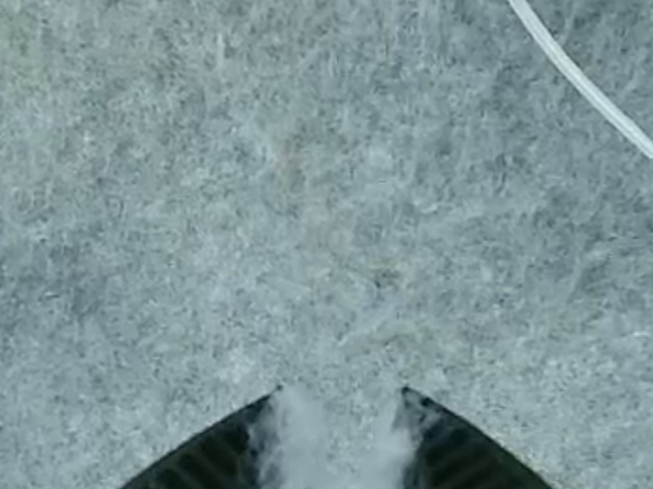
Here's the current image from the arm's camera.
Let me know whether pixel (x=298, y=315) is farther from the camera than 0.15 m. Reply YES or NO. YES
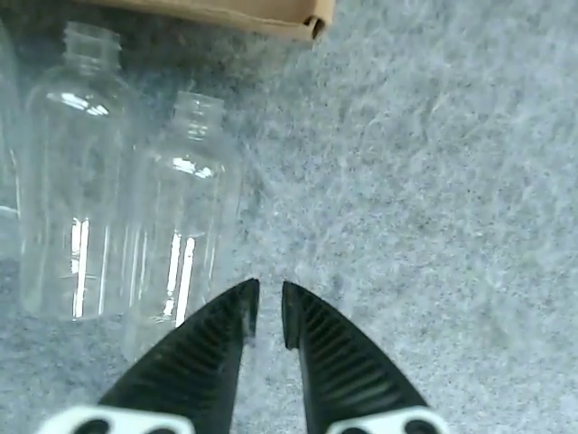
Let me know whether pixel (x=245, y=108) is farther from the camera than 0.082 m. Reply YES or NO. YES
